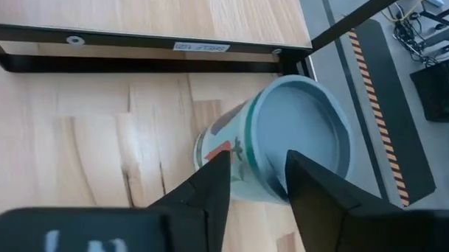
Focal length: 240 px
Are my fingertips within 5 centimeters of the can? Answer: yes
